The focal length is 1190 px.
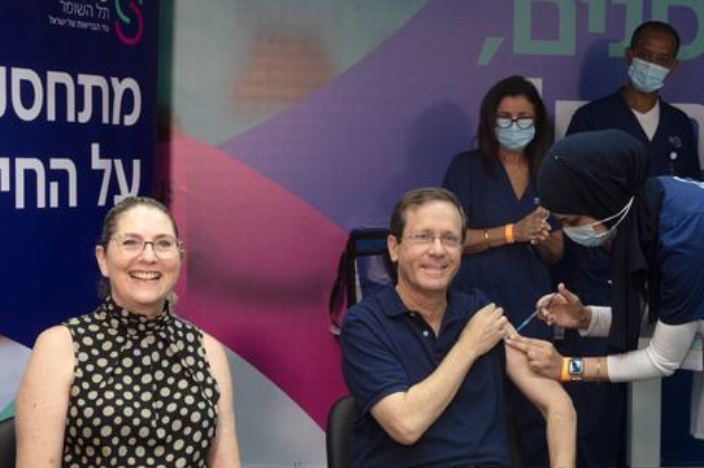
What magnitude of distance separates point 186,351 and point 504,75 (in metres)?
2.46

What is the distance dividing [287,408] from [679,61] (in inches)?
81.4

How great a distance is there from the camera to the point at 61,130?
3.66 m

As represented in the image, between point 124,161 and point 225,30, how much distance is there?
0.86 metres

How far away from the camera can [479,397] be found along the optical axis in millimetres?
2727

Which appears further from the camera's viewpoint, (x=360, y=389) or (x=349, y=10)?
(x=349, y=10)

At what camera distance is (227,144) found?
462cm

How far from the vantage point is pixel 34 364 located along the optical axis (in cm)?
239

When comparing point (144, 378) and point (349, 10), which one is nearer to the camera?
point (144, 378)

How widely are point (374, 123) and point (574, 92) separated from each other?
0.80m

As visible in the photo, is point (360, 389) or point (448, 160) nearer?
point (360, 389)

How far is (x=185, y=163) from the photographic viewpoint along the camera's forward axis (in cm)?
462

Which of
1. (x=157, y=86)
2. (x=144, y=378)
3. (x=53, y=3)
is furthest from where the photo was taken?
(x=157, y=86)

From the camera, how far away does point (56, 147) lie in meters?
3.64

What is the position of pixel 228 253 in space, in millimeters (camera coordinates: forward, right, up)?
(4651, -475, -76)

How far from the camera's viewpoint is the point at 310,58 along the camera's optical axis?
462cm

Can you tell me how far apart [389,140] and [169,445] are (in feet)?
7.84

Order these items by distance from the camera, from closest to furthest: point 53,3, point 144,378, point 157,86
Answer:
1. point 144,378
2. point 53,3
3. point 157,86

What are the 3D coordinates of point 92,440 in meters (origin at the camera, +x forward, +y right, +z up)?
(2.41, -0.52, -0.41)

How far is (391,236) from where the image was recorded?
2818 mm

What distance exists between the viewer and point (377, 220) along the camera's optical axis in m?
4.67

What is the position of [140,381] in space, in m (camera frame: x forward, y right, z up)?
(2.46, -0.43, -0.30)

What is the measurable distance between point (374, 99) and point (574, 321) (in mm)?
1930
